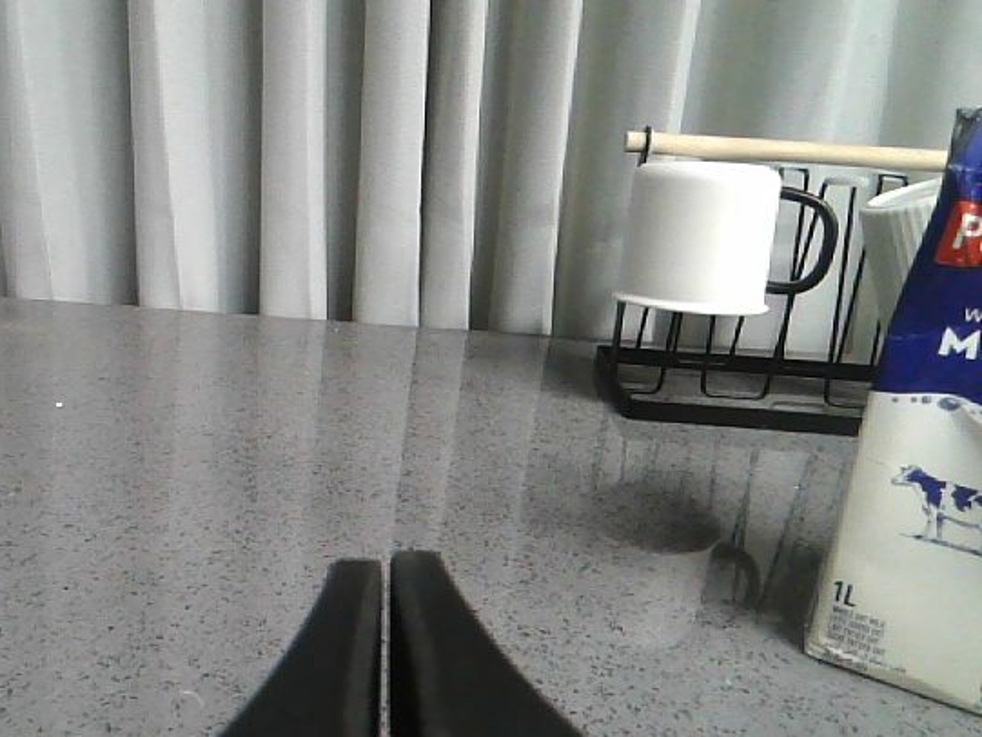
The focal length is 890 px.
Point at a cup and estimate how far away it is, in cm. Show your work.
Position in the image: (701, 218)
Endpoints: (721, 315), (735, 163)
Span in pixels = sqrt((735 - 721)^2 + (315 - 163)^2) = 153 px
Real span ≈ 8.9 cm
Depth = focal length * real span / span in pixels = 890 * 8.9 / 153 = 51.8 cm
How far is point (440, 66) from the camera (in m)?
0.716
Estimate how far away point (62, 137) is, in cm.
75.8
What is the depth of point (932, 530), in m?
0.310
